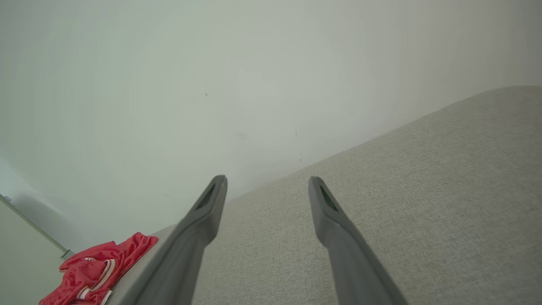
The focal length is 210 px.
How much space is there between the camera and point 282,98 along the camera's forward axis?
617 mm

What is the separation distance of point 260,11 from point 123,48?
42.2 centimetres

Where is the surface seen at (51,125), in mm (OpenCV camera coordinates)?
(-823, -167, 747)

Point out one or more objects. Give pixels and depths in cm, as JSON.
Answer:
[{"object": "garment", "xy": [97, 266], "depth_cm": 43.2}]

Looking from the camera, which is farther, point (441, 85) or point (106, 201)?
point (106, 201)

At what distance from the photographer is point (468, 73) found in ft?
1.745

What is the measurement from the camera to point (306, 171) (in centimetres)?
42.1

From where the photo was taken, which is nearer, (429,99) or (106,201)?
(429,99)

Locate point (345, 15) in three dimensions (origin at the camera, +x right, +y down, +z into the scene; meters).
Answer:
(0.185, -0.382, 0.506)

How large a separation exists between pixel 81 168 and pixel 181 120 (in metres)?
0.529

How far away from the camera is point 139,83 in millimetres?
650

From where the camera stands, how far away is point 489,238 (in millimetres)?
163

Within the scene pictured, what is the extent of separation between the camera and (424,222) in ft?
0.669

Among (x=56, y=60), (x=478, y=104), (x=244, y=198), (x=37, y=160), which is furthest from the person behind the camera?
(x=37, y=160)

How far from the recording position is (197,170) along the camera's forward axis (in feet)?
2.538

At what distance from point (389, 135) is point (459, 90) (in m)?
0.386

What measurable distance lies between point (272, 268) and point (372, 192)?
160 millimetres

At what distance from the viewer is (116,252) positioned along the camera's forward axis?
481 millimetres
